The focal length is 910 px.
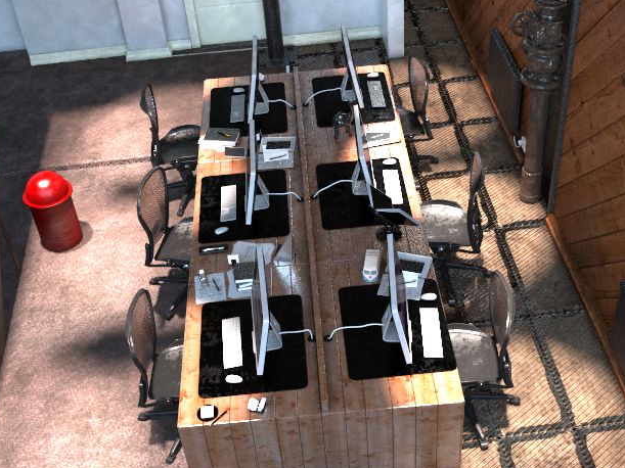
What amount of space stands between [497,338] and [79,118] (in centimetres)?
546

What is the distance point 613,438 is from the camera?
19.9 ft

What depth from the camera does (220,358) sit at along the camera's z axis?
5873 millimetres

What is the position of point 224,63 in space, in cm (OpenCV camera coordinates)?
(-100, -193, 1031)

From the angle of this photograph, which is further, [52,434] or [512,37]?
[512,37]

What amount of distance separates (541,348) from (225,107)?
11.5ft

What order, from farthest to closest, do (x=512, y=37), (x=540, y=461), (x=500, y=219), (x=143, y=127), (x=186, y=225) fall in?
(x=143, y=127) → (x=512, y=37) → (x=500, y=219) → (x=186, y=225) → (x=540, y=461)

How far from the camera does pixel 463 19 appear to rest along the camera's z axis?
10.5 m

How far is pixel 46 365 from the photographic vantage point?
22.8 feet

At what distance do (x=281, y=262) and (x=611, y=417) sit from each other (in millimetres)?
2538

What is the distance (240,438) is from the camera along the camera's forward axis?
18.3ft

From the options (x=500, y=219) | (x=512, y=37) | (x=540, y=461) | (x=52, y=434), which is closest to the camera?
(x=540, y=461)

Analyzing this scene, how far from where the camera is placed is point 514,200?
318 inches

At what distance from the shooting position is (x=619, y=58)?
19.3ft

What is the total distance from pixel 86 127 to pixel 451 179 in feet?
12.6

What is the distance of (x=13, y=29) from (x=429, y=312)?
700 centimetres

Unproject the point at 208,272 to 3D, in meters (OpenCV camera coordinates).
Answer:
(-0.75, 0.28, 6.53)

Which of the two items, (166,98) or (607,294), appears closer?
(607,294)

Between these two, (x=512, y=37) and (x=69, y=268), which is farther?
(x=512, y=37)

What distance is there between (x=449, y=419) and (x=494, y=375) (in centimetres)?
57

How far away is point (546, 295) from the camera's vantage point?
281 inches

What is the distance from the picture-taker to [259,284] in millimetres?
5615

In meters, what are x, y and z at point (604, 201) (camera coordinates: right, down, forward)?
(2.11, -0.23, 6.51)
